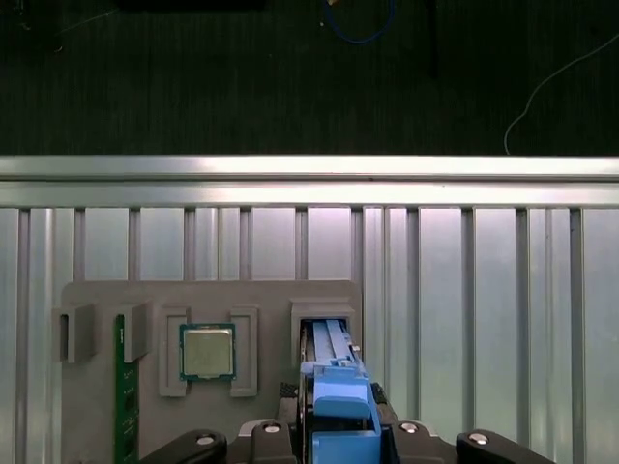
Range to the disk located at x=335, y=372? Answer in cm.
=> Its depth is about 13 centimeters.
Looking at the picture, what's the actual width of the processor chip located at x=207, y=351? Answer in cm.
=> About 4 centimeters across.
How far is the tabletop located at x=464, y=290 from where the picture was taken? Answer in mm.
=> Close to 274 millimeters.
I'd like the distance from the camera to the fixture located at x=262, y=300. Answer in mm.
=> It's 262 millimeters away.
